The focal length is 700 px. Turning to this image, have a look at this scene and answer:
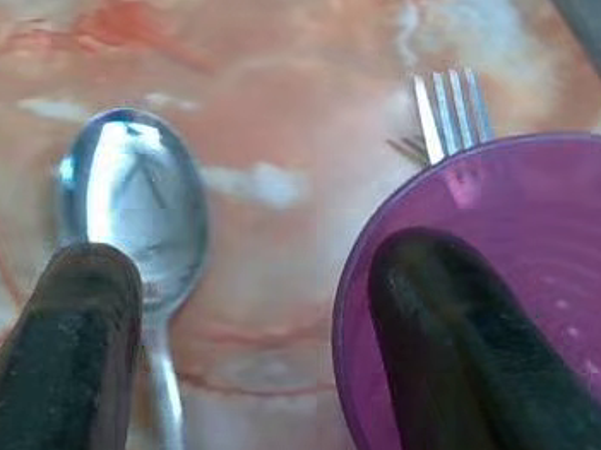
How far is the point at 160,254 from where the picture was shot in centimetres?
17.3

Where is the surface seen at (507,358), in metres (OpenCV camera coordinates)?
(0.020, 0.013, 0.072)

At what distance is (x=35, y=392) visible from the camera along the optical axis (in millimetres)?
62

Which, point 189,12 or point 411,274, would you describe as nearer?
point 411,274

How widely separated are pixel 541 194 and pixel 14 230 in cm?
13.5

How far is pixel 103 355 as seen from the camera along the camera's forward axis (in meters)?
0.070

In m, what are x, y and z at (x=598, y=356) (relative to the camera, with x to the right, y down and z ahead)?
(0.060, 0.027, 0.148)

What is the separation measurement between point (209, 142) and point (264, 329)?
64 millimetres

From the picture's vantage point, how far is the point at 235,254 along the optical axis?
7.66 inches

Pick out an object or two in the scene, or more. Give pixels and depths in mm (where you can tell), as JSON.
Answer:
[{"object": "spoon", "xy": [141, 255]}, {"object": "purple cup", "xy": [584, 290], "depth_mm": 147}]

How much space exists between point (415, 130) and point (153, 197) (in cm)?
9.5

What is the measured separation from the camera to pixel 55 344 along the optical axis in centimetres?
6.8

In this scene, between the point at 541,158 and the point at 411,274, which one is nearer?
the point at 411,274

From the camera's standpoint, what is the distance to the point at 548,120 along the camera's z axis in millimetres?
244

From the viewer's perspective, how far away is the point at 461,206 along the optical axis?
0.462 ft

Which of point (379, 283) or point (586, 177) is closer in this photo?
point (379, 283)

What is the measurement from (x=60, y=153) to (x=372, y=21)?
0.404 ft

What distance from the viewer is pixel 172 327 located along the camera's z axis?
0.586ft
